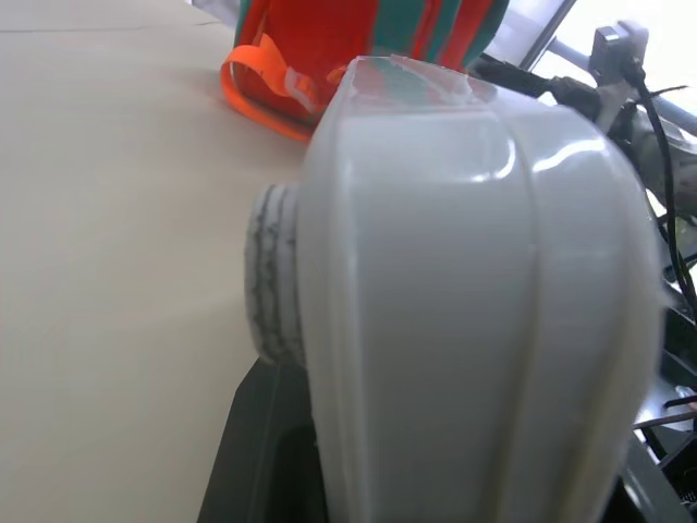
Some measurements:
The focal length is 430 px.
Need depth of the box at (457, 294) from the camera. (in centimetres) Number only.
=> 5.2
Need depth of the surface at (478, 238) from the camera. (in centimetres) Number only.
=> 5.2
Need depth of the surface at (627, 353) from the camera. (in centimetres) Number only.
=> 5.5
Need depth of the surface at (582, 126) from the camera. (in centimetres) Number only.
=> 6.1
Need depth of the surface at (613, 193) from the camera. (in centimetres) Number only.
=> 5.5
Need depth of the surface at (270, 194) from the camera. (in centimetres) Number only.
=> 6.1
